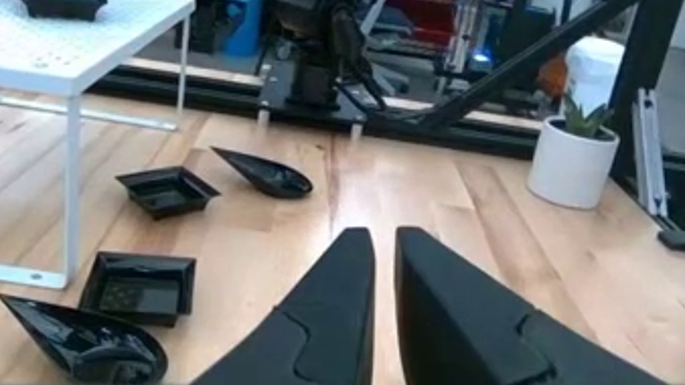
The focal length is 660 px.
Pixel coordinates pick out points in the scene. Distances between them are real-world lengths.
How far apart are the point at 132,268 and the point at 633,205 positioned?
53.4cm

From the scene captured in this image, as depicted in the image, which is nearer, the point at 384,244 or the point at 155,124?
the point at 384,244

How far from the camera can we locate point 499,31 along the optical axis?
336.1 cm

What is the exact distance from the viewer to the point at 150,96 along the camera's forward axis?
0.752 metres

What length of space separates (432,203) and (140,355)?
1.132 ft

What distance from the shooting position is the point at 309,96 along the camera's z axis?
75.1 cm

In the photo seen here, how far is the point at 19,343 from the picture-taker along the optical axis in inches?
13.89

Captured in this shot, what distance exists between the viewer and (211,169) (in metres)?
0.606

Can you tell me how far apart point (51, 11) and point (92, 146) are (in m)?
0.168

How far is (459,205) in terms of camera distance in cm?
62.4

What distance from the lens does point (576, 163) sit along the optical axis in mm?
658

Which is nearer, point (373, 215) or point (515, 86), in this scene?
point (373, 215)

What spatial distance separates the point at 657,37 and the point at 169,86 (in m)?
0.557

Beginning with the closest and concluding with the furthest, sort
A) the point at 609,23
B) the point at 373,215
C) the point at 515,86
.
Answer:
the point at 373,215 < the point at 609,23 < the point at 515,86

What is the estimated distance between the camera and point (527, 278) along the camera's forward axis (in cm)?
51.8

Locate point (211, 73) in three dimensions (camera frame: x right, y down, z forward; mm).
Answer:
(-160, -146, 793)

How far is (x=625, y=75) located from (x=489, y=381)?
0.769m

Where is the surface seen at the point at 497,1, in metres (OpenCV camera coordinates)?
(0.783, -0.971, 3.280)

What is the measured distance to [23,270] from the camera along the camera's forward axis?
0.410 meters

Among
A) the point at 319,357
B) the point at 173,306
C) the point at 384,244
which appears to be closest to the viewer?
the point at 319,357

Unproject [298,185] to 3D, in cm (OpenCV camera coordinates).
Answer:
(-3.9, -0.7, 58.5)

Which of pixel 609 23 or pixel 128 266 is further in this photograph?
pixel 609 23

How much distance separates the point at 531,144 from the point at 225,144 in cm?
35.7
